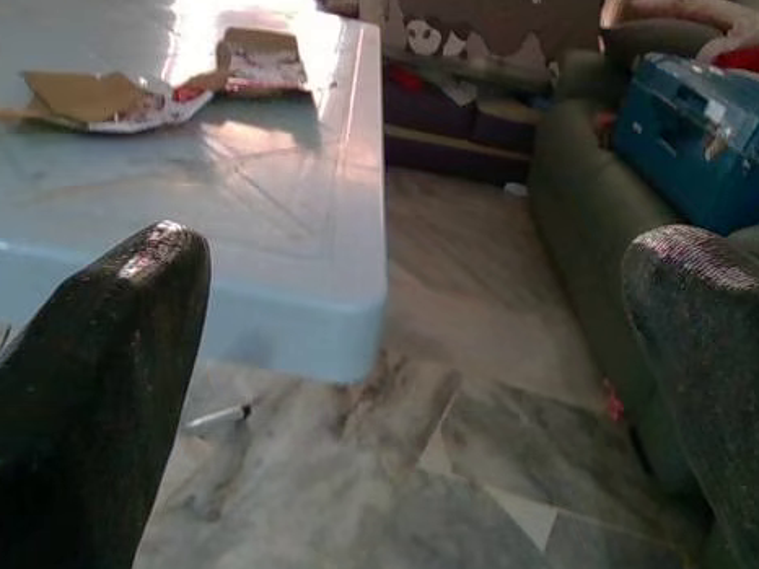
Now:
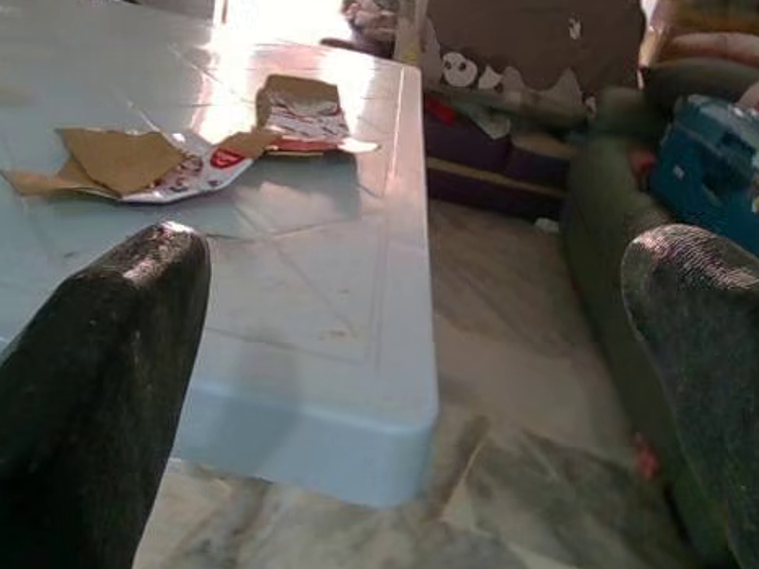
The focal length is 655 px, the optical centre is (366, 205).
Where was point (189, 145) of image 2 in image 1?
[151, 86]
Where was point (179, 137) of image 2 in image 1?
[142, 80]
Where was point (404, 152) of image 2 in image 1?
[362, 95]
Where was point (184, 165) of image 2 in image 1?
[147, 101]
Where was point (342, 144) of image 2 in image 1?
[301, 85]
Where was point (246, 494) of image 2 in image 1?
[228, 452]
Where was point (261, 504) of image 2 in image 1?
[243, 460]
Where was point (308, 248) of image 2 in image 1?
[268, 171]
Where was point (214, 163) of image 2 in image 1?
[175, 99]
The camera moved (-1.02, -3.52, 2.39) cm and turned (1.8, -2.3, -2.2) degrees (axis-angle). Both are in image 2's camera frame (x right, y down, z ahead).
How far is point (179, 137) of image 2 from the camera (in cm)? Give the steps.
In image 1: (142, 80)
Lens distortion: small
Without the rotation = (142, 80) rotated by (-1.8, 2.3, 2.2) degrees = (177, 95)
Disparity in y = 95 − 137 = -42 px
Pixels from centre = 95 − 205 = -110 px
Depth = (focal length × move down − pixels from centre × move ahead) / disparity = (655 × (-3.52) − (-110) × 2.39) / (-42) = (-2305.6 − (-262.9)) / (-42) = -2042.7 / (-42) = 48.6 cm
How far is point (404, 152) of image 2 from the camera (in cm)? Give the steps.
In image 1: (362, 95)
Lens distortion: small
Without the rotation = (362, 95) rotated by (-1.8, 2.3, 2.2) degrees = (392, 116)
Disparity in y = 116 − 152 = -36 px
Pixels from centre = 116 − 205 = -89 px
Depth = (focal length × move down − pixels from centre × move ahead) / disparity = (655 × (-3.52) − (-89) × 2.39) / (-36) = (-2305.6 − (-212.71)) / (-36) = -2092.89 / (-36) = 58.1 cm
